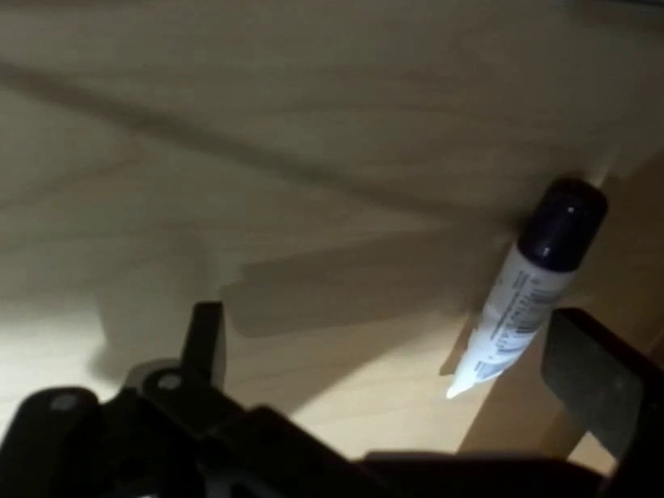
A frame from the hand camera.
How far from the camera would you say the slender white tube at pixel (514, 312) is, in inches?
7.1 in or so.
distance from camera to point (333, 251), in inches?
I'd estimate 6.5 in.
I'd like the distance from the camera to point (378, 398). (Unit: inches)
Depth: 8.6 in.
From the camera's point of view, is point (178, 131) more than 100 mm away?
Yes.
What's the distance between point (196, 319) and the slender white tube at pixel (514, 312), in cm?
My estimate is 9.6 cm.
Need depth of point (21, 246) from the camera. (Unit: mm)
133 mm or so.
